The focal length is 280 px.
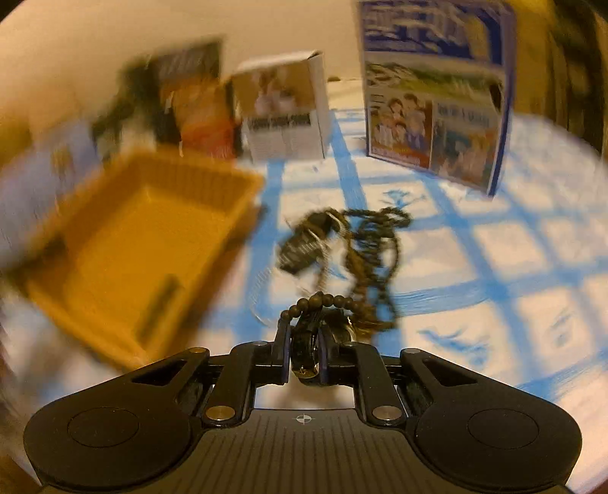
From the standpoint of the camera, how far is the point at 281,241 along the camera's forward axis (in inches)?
12.85

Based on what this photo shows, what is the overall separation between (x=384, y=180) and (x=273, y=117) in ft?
0.69

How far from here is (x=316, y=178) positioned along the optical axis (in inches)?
16.60

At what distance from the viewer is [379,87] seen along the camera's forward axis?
0.36m

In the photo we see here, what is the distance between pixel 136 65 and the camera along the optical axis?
0.31 meters

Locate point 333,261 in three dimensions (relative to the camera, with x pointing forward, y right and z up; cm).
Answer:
(29.0, 3.1, 0.1)

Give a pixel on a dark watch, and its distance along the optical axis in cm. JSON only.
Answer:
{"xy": [309, 352], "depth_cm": 12.9}

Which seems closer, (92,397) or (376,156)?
(92,397)

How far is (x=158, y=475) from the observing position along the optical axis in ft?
0.11

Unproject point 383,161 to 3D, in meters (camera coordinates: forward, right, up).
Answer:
(0.445, 0.135, 0.171)

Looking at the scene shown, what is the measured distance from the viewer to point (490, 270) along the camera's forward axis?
247 millimetres

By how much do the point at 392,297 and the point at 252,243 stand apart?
0.17 meters

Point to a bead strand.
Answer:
[323, 301]

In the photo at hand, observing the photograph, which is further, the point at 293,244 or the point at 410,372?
the point at 293,244

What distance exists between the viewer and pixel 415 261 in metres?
0.27

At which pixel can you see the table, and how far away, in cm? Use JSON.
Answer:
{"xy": [513, 304], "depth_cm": 21.2}

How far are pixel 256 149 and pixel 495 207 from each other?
404 millimetres

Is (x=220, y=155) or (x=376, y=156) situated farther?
(x=220, y=155)

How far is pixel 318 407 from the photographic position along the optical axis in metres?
0.18

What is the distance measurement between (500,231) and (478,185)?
0.304ft
